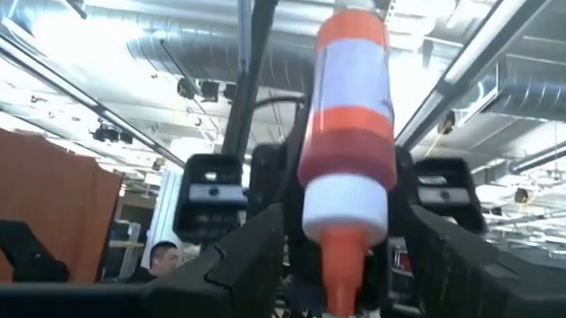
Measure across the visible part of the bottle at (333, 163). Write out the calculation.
Physical span ≈ 3.5 cm
Edge pixels: (298, 165), (394, 162)
Span in the image = sqrt((394 - 298)^2 + (165 - 162)^2) = 96 px
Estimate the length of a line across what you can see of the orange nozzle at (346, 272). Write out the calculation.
Physical span ≈ 1.3 cm
Edge pixels: (322, 272), (362, 272)
Span in the image = 362 - 322 = 40 px
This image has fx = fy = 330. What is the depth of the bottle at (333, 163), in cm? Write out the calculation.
Depth = focal length * physical span / span in the image = 330 * 3.5 / 96 = 12.0 cm
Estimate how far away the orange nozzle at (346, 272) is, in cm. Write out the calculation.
Depth = focal length * physical span / span in the image = 330 * 1.3 / 40 = 10.7 cm
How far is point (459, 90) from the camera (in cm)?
241.8
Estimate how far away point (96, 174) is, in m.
3.902
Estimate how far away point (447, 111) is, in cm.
277.5
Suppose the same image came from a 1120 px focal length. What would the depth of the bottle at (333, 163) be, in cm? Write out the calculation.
Depth = focal length * physical span / span in the image = 1120 * 3.5 / 96 = 40.8 cm
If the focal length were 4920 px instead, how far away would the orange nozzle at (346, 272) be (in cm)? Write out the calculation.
Depth = focal length * physical span / span in the image = 4920 * 1.3 / 40 = 159.9 cm
